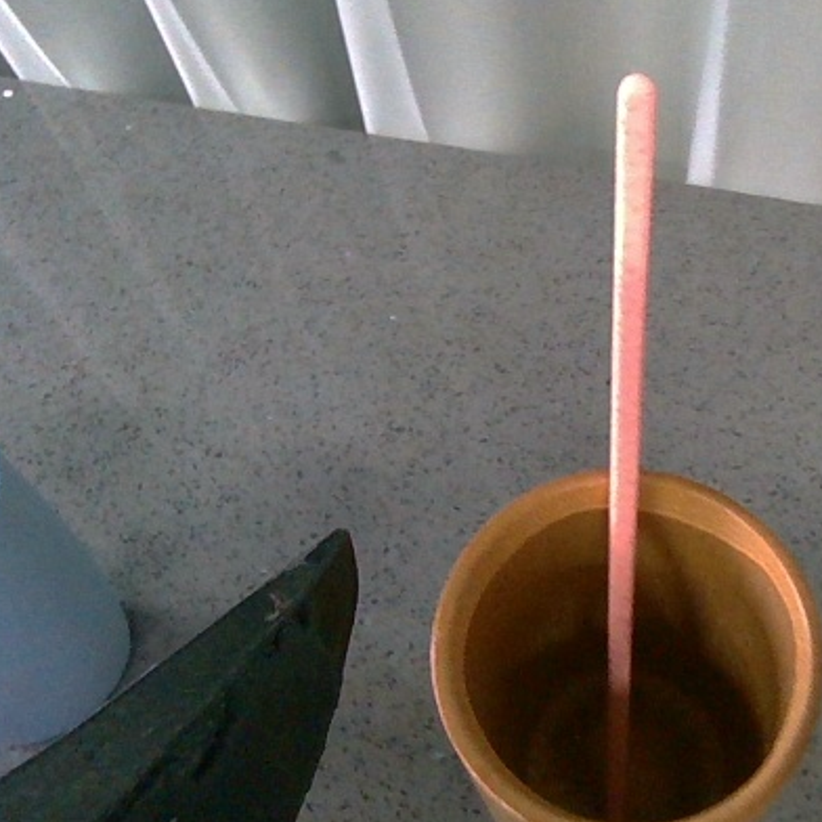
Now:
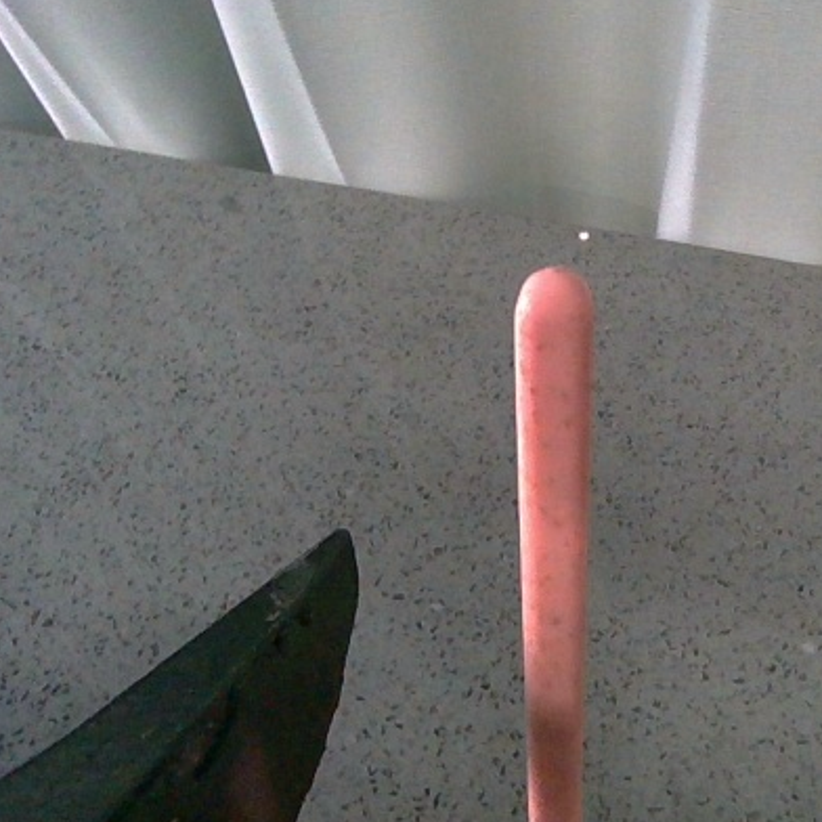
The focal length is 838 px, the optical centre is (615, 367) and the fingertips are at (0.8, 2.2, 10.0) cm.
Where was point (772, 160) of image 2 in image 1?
[782, 111]
